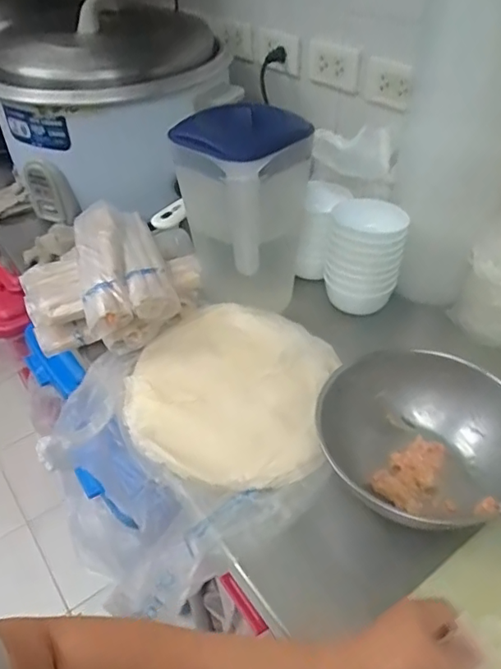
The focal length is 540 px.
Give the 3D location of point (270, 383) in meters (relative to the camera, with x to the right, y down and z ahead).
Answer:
(0.025, 0.060, 0.658)

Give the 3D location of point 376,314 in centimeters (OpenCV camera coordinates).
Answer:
(19.5, -3.1, 82.9)

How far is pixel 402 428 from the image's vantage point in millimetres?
648

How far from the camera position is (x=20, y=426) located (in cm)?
184.2

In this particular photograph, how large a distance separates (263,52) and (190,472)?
0.89 metres

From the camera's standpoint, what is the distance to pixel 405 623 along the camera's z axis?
1.287ft

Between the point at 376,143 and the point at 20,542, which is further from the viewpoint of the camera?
the point at 20,542

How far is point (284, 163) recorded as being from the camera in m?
0.65

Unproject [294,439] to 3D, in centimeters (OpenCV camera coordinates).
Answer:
(5.0, 11.9, 61.0)

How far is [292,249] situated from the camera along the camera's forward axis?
2.452ft

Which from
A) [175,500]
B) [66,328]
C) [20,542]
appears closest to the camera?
[175,500]

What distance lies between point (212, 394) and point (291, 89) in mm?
751

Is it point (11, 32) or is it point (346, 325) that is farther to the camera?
point (11, 32)

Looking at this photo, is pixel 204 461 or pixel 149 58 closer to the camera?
pixel 204 461

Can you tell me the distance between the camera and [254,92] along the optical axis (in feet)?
3.40

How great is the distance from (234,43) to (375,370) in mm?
955

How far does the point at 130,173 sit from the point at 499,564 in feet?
2.88

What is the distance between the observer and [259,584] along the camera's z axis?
0.52 metres

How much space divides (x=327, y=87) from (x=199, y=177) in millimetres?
489

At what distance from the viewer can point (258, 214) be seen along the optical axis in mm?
639

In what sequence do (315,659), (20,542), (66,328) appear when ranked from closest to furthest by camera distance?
(315,659), (66,328), (20,542)

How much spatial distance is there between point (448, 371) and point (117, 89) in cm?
65.3

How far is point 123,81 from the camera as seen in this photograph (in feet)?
2.73
